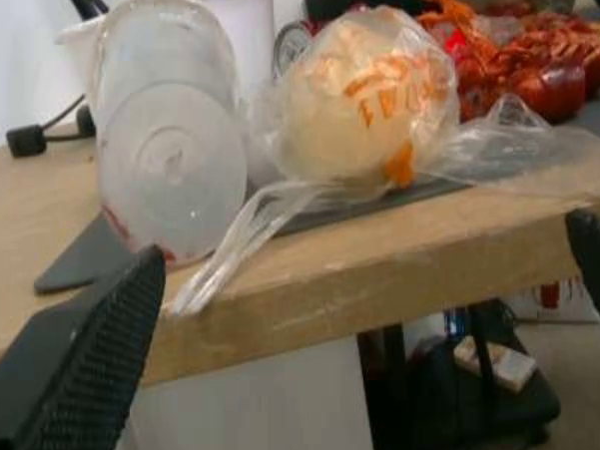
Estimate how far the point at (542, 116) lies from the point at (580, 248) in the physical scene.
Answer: 13.6 centimeters
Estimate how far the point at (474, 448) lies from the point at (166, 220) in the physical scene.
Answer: 108.6 centimeters
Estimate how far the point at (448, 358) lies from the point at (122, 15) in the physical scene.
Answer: 113.3 centimeters
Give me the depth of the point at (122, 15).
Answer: 26.8 centimeters
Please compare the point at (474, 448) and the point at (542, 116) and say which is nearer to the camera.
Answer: the point at (542, 116)
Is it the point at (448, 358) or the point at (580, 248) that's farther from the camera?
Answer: the point at (448, 358)
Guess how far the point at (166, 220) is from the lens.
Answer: 18.9 centimeters
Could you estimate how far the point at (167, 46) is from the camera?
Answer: 21.8 centimeters
